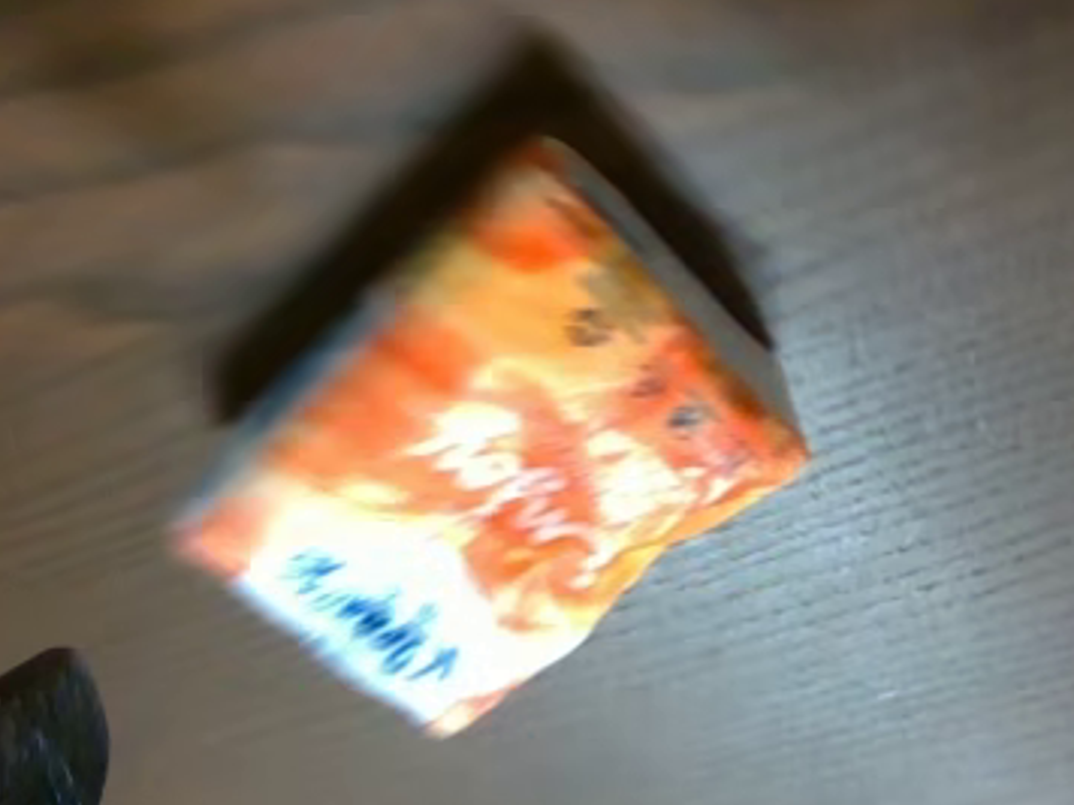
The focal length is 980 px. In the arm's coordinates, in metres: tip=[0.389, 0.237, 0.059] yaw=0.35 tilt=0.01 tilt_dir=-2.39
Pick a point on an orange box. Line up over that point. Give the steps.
Orange box: at (499, 438)
Spot straight below the gripper: (583, 517)
Error right in the picture ~ -0.011 m
Error up in the picture ~ 0.011 m
Picture right, in the arm's axes = (cos(yaw), sin(yaw)) = (cos(0.35), sin(0.35)) = (0.939, 0.343)
Picture up, in the arm's axes = (-sin(yaw), cos(yaw)) = (-0.343, 0.939)
Move = error right * picture right + error up * picture up = -0.011 * (0.939, 0.343) + 0.011 * (-0.343, 0.939) = (-0.014, 0.007) m
New position = tip + move = (0.389, 0.237) + (-0.014, 0.007) = (0.375, 0.244) m
Distance to move = sqrt((-0.014)**2 + 0.007**2) = 0.016 m
Lined up to begin with (within 0.02 m)? 0.016 < 0.02, so yes
